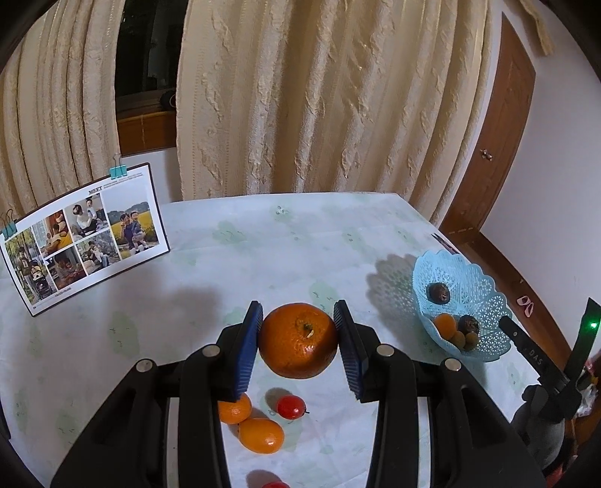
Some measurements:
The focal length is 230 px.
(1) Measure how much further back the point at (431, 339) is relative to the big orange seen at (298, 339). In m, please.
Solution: 0.179
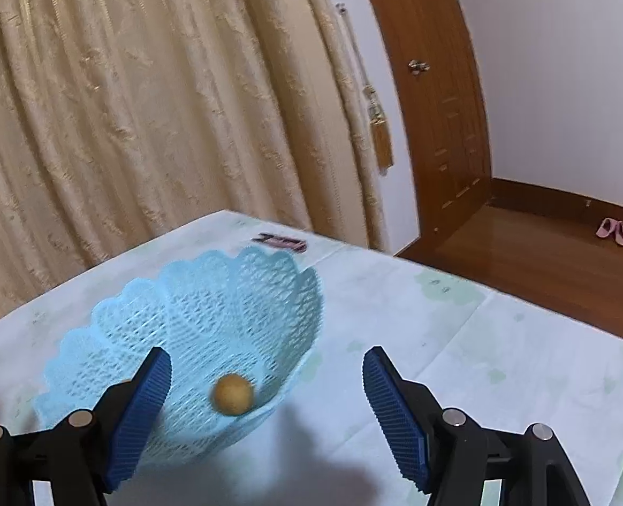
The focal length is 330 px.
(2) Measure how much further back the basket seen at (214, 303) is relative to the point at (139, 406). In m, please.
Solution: 0.204
